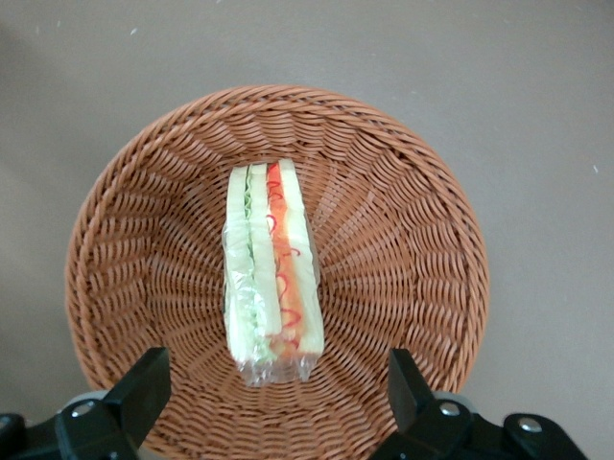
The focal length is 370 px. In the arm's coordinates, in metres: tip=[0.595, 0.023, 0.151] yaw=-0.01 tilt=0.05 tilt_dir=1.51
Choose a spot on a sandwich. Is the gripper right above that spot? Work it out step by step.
Sandwich: pixel (269, 272)
Where the gripper would land: (284, 335)
Error right in the image ≈ -0.010 m
Error up in the image ≈ 0.027 m
Image right, in the arm's axes = (cos(yaw), sin(yaw)) = (cos(-0.01), sin(-0.01)) = (1.000, -0.010)
Image up, in the arm's axes = (-sin(yaw), cos(yaw)) = (0.010, 1.000)
Move = error right * image right + error up * image up = -0.010 * (1.000, -0.010) + 0.027 * (0.010, 1.000) = (-0.010, 0.027) m
Goal = tip + move = (0.595, 0.023) + (-0.010, 0.027) = (0.585, 0.050) m
Length of the move = sqrt((-0.010)^2 + 0.027^2) = 0.029 m
Lined up (within 0.02 m)? 0.029 >= 0.02, so no
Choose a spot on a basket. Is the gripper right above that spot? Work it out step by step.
Basket: pixel (412, 279)
Where the gripper would land: (284, 335)
Error right in the image ≈ 0.096 m
Error up in the image ≈ 0.000 m
Image right, in the arm's axes = (cos(yaw), sin(yaw)) = (cos(-0.01), sin(-0.01)) = (1.000, -0.010)
Image up, in the arm's axes = (-sin(yaw), cos(yaw)) = (0.010, 1.000)
Move = error right * image right + error up * image up = 0.096 * (1.000, -0.010) + 0.000 * (0.010, 1.000) = (0.096, -0.001) m
Goal = tip + move = (0.595, 0.023) + (0.096, -0.001) = (0.691, 0.022) m
Length of the move = sqrt(0.096^2 + (-0.001)^2) = 0.096 m
Lined up (within 0.02 m)? 0.096 >= 0.02, so no
